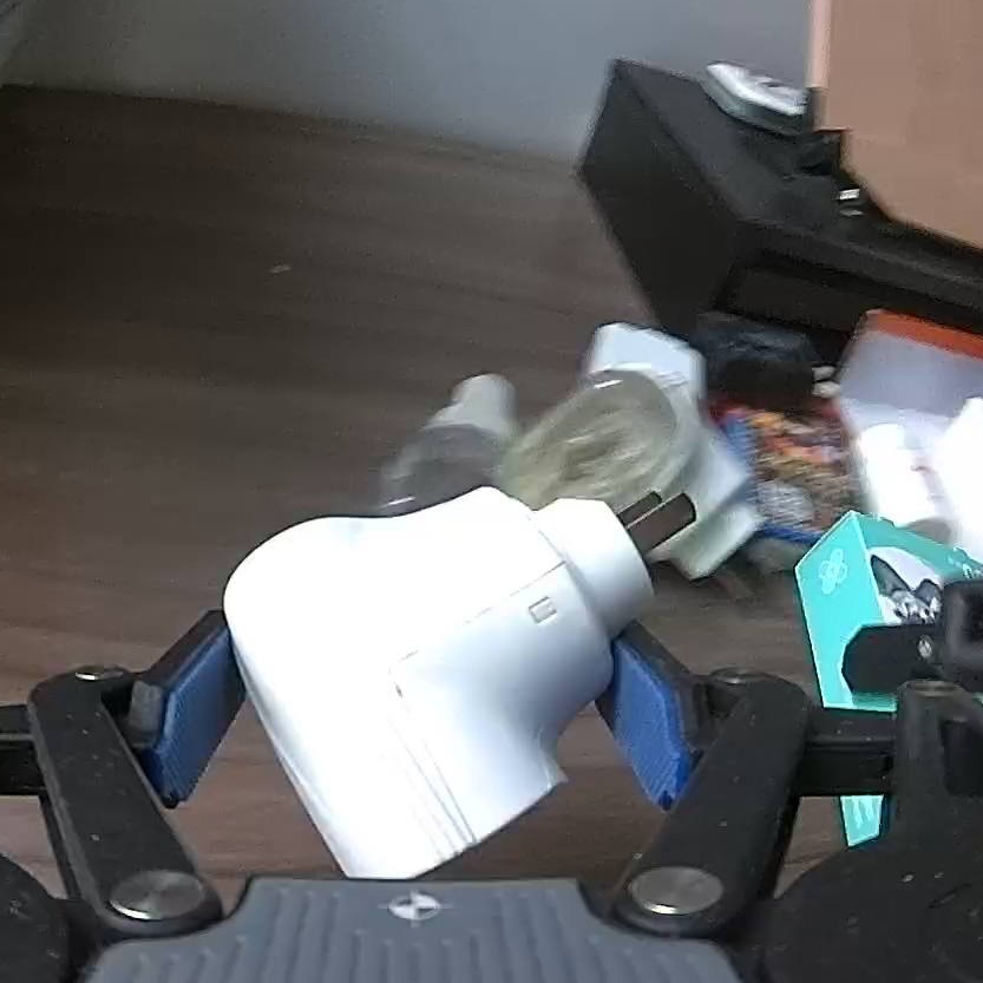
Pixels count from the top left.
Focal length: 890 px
Please identify which of the dark wooden worktop at (143, 332) and the white plug-in adapter at (425, 664) is nearest the camera.
the white plug-in adapter
Not the length, the width: how wide is the white plug-in adapter at (425, 664) (centimeters)?
6.4 cm
The dark wooden worktop at (143, 332) to the white plug-in adapter at (425, 664), how far (centimeters)?
22.9 cm
